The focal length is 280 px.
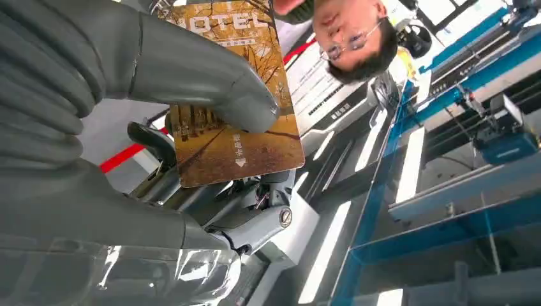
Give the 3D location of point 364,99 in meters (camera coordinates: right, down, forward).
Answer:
(2.276, -1.347, 6.698)

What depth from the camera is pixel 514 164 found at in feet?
5.974

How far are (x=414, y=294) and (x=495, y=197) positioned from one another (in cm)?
105.3

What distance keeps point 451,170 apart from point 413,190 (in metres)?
0.814

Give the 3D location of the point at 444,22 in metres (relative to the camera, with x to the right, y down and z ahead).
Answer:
(2.860, -2.189, 4.506)

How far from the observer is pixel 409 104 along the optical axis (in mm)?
4486

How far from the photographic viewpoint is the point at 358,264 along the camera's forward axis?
8.111 ft

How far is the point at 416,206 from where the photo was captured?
2.458m

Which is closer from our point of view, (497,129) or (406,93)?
(497,129)

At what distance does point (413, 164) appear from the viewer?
306.5 centimetres

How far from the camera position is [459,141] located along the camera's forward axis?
3.034 meters

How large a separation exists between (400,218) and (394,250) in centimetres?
44.6

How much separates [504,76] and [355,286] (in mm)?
3054

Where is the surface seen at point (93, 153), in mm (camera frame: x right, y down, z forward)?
(-1863, -12, 2876)

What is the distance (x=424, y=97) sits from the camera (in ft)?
13.897

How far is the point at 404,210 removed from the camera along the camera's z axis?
254.4 cm

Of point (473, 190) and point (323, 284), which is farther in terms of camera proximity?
point (323, 284)

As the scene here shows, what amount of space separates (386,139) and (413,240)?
2095 mm

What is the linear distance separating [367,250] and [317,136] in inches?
191.39

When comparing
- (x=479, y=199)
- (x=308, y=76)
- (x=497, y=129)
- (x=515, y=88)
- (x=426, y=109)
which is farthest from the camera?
(x=308, y=76)

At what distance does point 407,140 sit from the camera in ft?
11.940

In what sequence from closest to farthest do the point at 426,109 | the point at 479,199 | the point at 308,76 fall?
the point at 479,199
the point at 426,109
the point at 308,76
